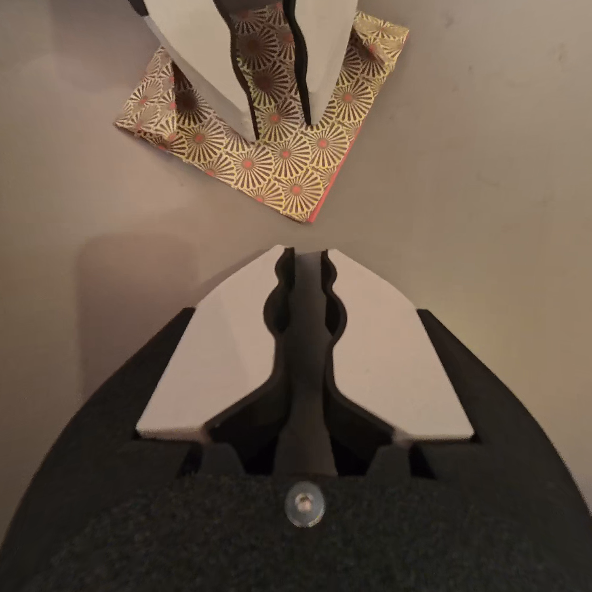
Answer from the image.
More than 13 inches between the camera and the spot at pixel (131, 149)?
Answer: no
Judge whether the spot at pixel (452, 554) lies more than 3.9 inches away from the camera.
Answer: no
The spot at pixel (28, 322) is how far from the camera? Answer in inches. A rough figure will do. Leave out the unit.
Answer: 6
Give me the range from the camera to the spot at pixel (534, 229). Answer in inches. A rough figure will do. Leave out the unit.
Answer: 6
